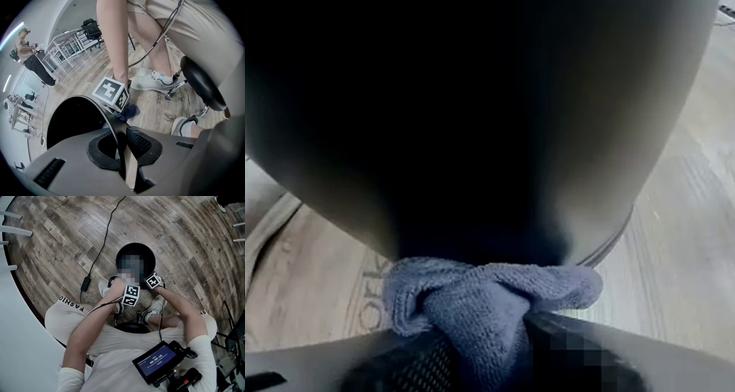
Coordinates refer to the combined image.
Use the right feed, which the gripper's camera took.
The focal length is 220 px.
Q1. Find the distance between the bunched blue cloth at (478, 310) and the camera. In cm, please. No need to be exact. Write numbers in words.
A1. Seven centimetres.

Q2. How far does the spot at pixel (455, 292) lie from the point of view of this shot (cm)? No need to be exact. Write numbers in words.
A2. Seven centimetres.

Q3. How much distance separates the camera from the spot at pixel (367, 257) (cm)? No need to be exact. Write numbers in words.
A3. Seventeen centimetres.

